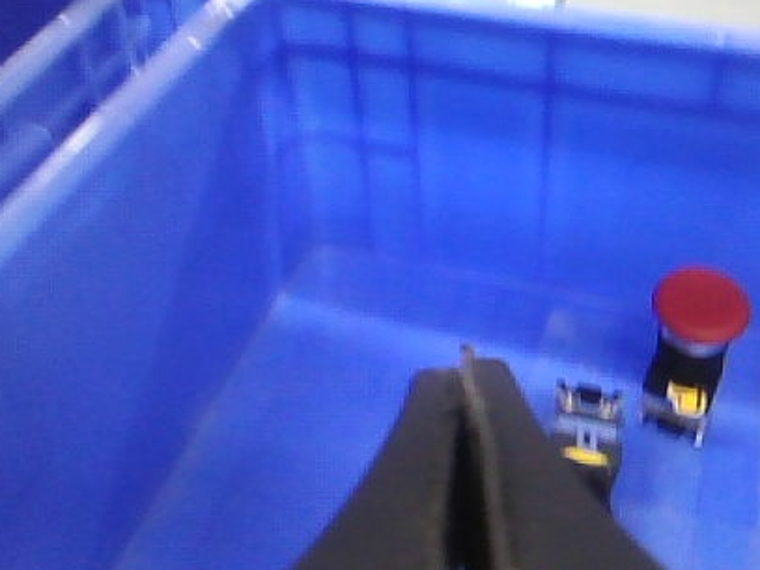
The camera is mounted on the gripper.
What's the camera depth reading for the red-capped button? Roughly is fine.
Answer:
36cm.
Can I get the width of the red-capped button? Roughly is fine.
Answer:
4cm.
